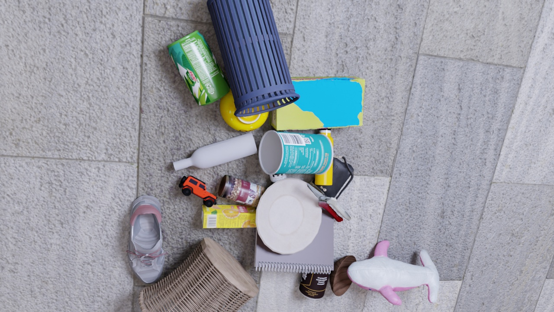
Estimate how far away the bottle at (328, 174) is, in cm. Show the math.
Edges: (325, 128), (323, 185)
True size across the line of sight ≈ 14.2 cm
Size in pixels = sqrt((325 - 323)^2 + (185 - 128)^2) = 57 px
Focal length ≈ 400 px
Depth = focal length * true size / size in pixels = 400 * 14.2 / 57 = 99.6 cm
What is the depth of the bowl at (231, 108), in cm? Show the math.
Edges: (220, 99), (263, 123)
True size across the line of sight ≈ 11.5 cm
Size in pixels = sqrt((263 - 220)^2 + (123 - 99)^2) = 49 px
Depth = focal length * true size / size in pixels = 400 * 11.5 / 49 = 93.9 cm
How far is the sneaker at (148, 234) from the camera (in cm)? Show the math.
Edges: (140, 195), (150, 283)
True size across the line of sight ≈ 21.0 cm
Size in pixels = sqrt((150 - 140)^2 + (283 - 195)^2) = 89 px
Depth = focal length * true size / size in pixels = 400 * 21.0 / 89 = 94.4 cm
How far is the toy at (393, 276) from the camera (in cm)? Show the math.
Edges: (347, 268), (438, 291)
True size across the line of sight ≈ 26.6 cm
Size in pixels = sqrt((438 - 347)^2 + (291 - 268)^2) = 94 px
Depth = focal length * true size / size in pixels = 400 * 26.6 / 94 = 113.2 cm
